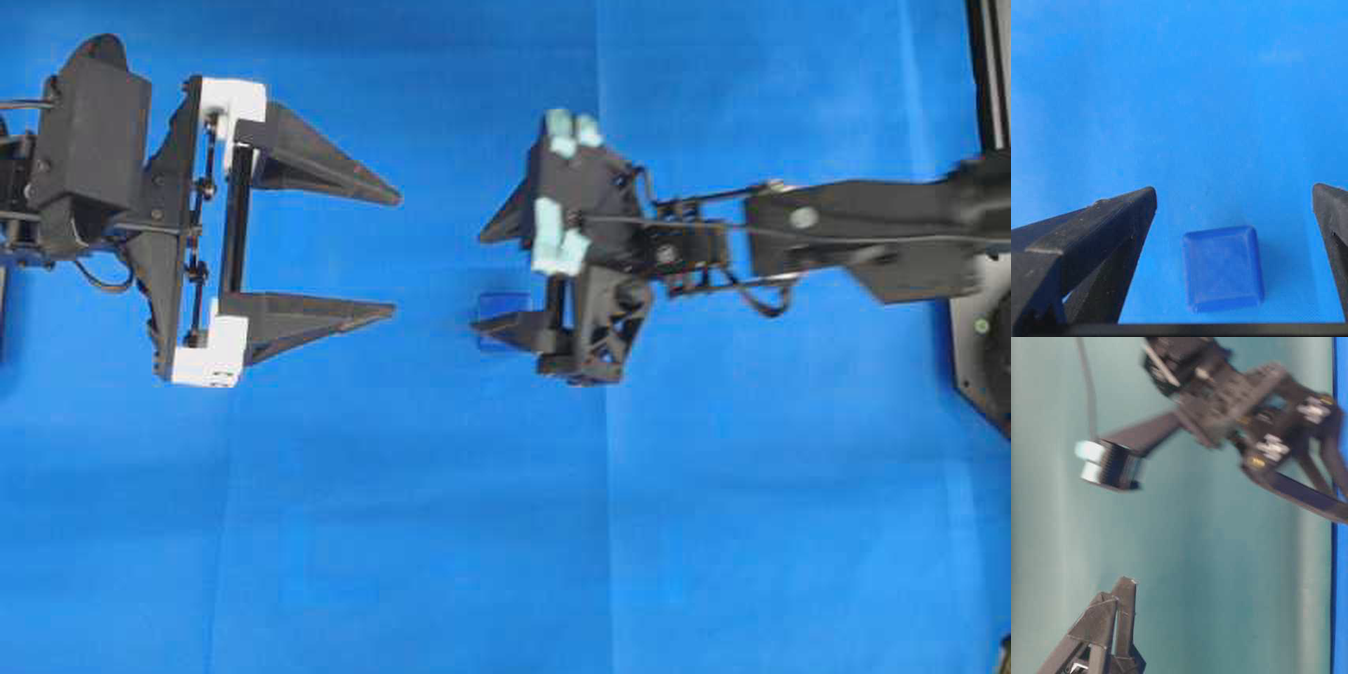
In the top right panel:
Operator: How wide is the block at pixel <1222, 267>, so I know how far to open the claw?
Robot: 3.7 cm or so.
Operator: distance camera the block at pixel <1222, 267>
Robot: 22.2 cm.
